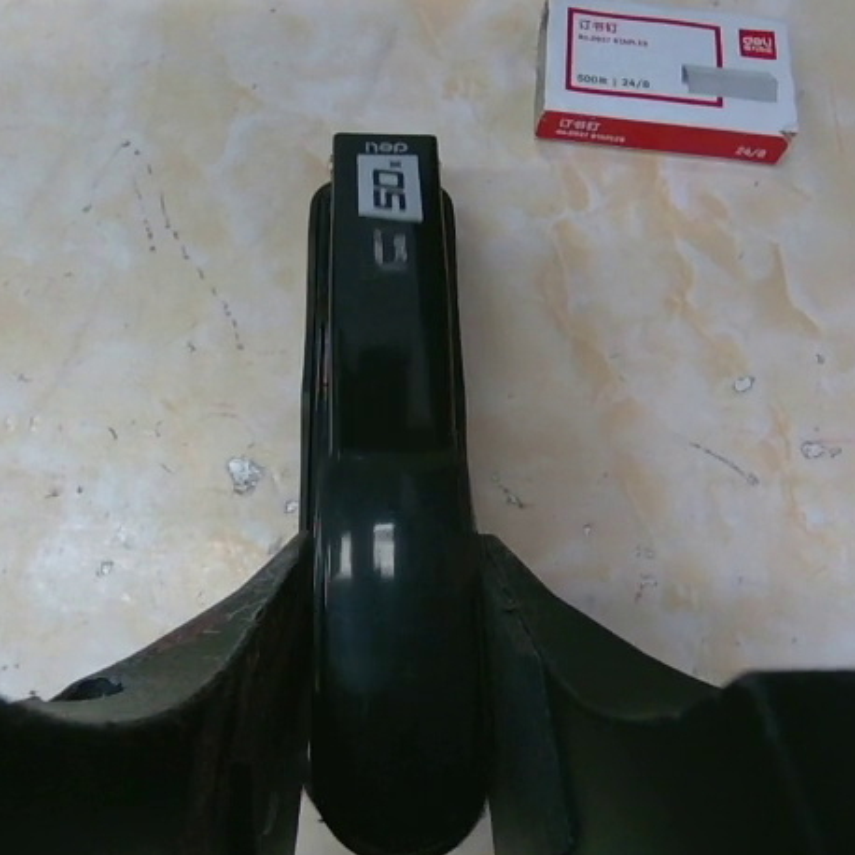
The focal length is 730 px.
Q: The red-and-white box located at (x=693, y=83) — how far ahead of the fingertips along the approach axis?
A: ~0.120 metres
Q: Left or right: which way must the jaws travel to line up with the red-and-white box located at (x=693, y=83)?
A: Right
